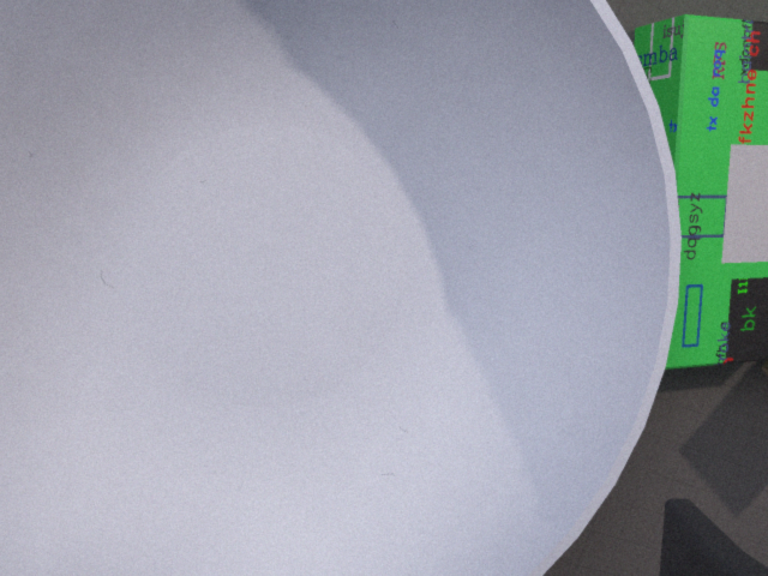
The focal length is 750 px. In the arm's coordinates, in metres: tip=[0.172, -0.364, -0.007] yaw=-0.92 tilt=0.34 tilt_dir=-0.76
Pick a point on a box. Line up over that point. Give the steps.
Box: at (715, 180)
Spot straight below the gripper: (259, 422)
Gap right in the image ≈ 0.120 m
Gap up in the image ≈ 0.059 m
Image right, in the arm's axes = (cos(yaw), sin(yaw)) = (cos(-0.92), sin(-0.92)) = (0.606, -0.796)
Image up, in the arm's axes = (-sin(yaw), cos(yaw)) = (0.796, 0.606)
Move = gap right × image right + gap up × image up = 0.120 × (0.606, -0.796) + 0.059 × (0.796, 0.606) = (0.120, -0.060) m
Goal = tip + move = (0.172, -0.364) + (0.120, -0.060) = (0.292, -0.424) m
Distance to move = √(0.120² + (-0.060)²) = 0.134 m
Already lined up (within 0.02 m)? 0.134 ≥ 0.02, so no
